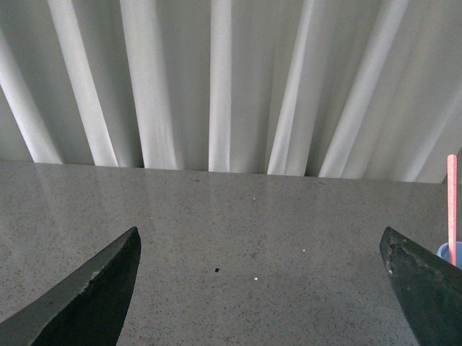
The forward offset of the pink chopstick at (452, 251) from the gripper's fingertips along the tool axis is 14.9 centimetres.
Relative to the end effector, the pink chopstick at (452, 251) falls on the right.
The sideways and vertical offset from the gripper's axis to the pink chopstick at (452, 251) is 23.2 centimetres right and 15.5 centimetres down.
